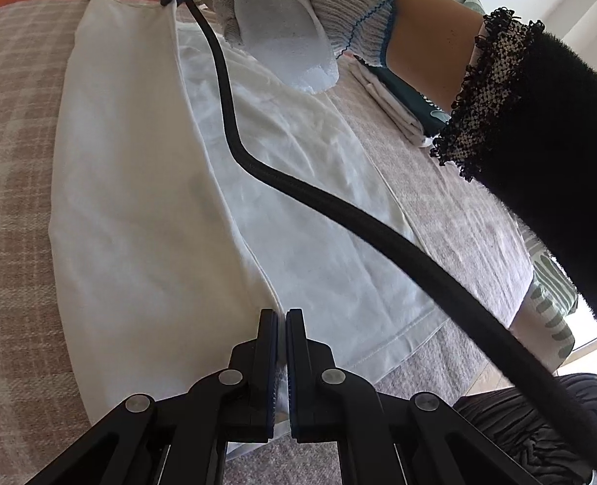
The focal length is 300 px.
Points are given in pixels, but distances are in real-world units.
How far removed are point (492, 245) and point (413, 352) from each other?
1.044 ft

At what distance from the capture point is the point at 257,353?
3.50 inches

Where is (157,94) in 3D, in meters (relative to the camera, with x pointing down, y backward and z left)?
(-0.106, -0.179, 0.099)

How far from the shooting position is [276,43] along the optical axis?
0.458 ft

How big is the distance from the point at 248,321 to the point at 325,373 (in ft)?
0.203

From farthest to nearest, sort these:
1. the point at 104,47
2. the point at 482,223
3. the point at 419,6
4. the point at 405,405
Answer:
the point at 482,223
the point at 104,47
the point at 419,6
the point at 405,405

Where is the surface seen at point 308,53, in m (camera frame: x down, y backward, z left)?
(-0.101, -0.138, -0.007)

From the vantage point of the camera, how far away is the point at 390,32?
4.72 inches

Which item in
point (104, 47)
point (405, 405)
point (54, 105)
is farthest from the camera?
point (104, 47)

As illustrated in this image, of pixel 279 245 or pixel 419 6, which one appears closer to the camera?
pixel 419 6

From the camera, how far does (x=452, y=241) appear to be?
312 millimetres

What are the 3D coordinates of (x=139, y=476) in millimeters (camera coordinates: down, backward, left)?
(49, -41, 32)

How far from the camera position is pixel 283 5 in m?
0.126

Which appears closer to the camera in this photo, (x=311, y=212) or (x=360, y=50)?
(x=360, y=50)

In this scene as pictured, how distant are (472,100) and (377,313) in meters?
0.138

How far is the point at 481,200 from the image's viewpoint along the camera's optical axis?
489mm

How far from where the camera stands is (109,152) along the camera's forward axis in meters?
0.140

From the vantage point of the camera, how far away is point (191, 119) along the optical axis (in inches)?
7.08

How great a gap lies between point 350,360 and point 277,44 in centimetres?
18.1

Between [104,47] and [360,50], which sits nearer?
[360,50]

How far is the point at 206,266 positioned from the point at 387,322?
0.122 m

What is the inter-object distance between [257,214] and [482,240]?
358mm

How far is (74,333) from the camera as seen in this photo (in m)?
0.093
